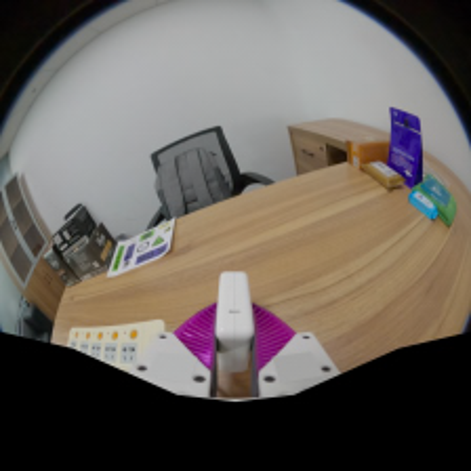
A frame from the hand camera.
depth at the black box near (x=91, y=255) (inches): 13.5
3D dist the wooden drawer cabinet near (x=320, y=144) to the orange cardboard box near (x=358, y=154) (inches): 19.1
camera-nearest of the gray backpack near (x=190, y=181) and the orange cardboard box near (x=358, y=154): orange cardboard box
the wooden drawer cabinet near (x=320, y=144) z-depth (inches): 30.2
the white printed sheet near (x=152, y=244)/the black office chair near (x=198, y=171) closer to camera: white printed sheet
